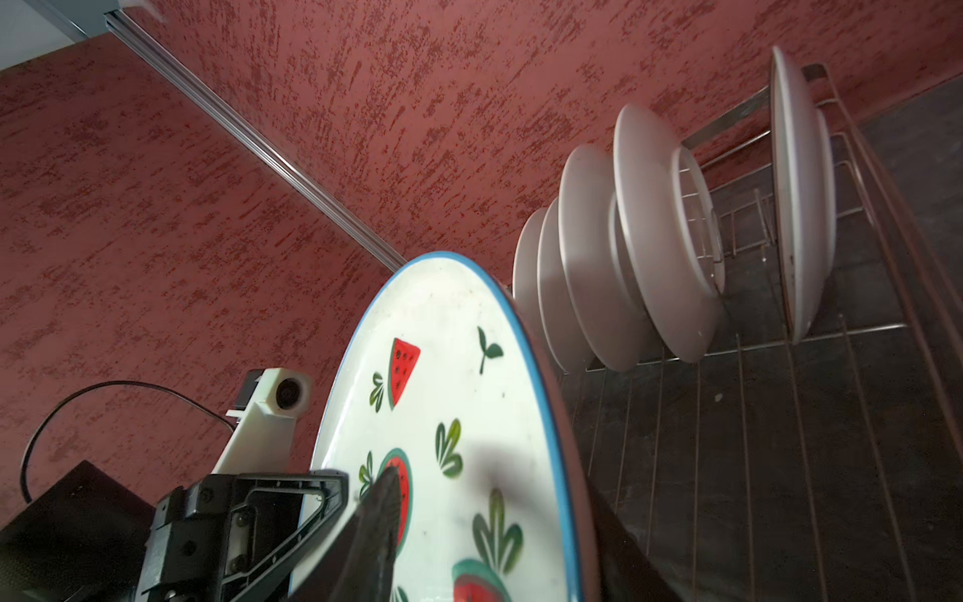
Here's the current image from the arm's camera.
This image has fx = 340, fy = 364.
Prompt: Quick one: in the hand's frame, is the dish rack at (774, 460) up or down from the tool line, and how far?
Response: Down: 11.0 cm

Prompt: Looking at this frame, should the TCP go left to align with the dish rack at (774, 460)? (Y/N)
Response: N

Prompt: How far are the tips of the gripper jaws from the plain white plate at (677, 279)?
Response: 19.3 cm

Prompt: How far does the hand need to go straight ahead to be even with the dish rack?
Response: 9.9 cm

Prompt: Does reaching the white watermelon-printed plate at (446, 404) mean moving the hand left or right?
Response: Left

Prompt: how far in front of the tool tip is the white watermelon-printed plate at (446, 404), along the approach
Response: 3.8 cm

